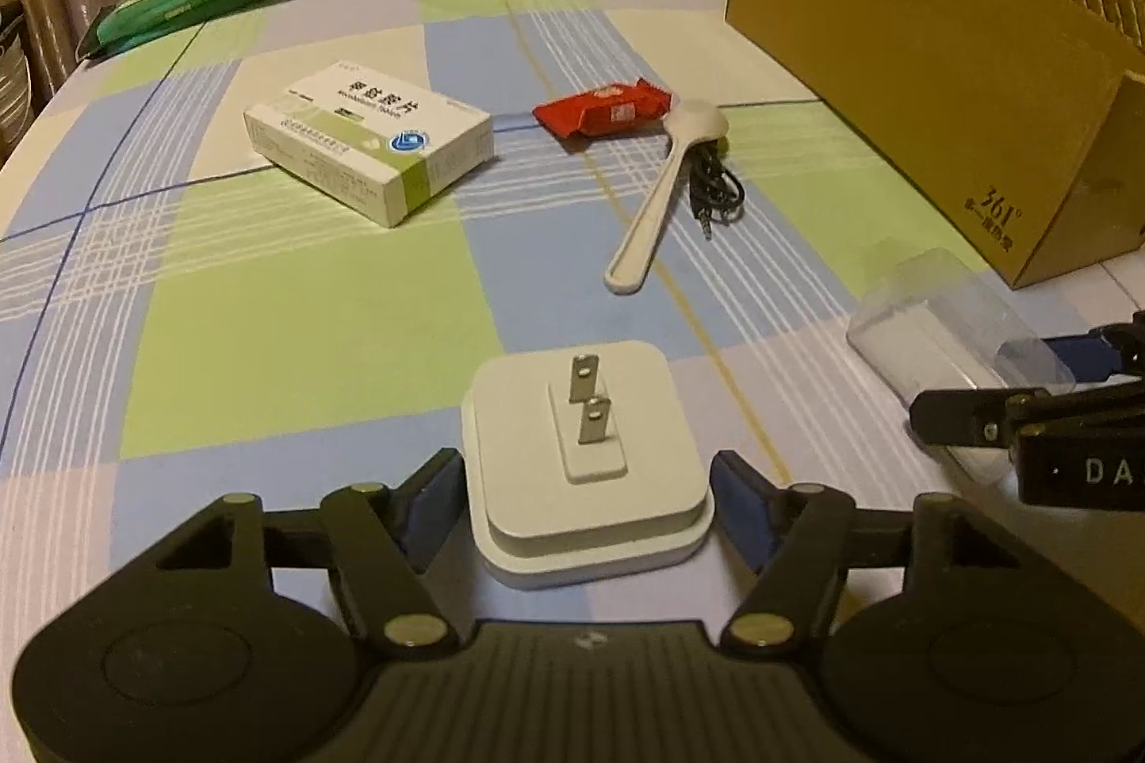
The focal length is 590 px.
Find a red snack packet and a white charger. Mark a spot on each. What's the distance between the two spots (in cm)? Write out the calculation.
Red snack packet: pixel (610, 109), depth ~ 29.5 cm
White charger: pixel (587, 481), depth ~ 13.5 cm
Offset in the image plane ~ 14.7 cm
Depth offset = 29.5 - 13.5 = 16.0 cm
Distance = sqrt(offset in the image plane**2 + depth offset**2) = sqrt(14.7**2 + 16.0**2) = 21.7 cm
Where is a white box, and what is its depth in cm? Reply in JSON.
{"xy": [377, 141], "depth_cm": 24.8}
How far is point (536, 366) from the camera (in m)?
0.157
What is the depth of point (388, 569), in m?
0.073
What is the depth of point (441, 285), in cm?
22.4
